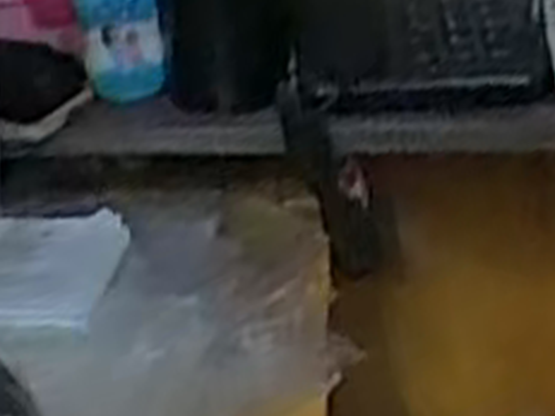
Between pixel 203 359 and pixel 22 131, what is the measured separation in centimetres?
22.1

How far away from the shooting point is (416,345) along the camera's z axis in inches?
46.96

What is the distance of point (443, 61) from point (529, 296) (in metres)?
0.31

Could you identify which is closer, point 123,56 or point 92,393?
point 92,393

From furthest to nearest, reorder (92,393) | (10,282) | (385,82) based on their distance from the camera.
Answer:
(385,82) > (10,282) > (92,393)

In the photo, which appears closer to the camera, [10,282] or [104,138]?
[10,282]

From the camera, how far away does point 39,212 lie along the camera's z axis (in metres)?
0.94

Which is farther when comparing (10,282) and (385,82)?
(385,82)

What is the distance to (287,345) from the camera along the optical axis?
825mm

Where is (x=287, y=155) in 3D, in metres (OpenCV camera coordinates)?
(0.006, -0.033, 0.984)

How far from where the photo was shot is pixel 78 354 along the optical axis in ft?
2.62

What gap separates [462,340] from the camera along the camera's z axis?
3.979 feet

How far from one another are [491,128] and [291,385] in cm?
25.1

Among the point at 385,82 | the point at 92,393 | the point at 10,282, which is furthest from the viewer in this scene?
the point at 385,82

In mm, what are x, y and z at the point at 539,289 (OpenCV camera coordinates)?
(204, 64, 1233)

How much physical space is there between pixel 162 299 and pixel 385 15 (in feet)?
0.92

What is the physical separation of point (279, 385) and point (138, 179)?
0.723 ft

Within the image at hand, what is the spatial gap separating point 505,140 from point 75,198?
267mm

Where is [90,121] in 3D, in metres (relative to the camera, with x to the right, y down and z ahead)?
(-0.118, -0.055, 0.977)

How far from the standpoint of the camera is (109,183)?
959 millimetres

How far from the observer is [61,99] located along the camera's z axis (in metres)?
0.98

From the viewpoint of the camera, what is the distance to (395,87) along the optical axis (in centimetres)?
97.0

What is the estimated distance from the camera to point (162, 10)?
941 millimetres
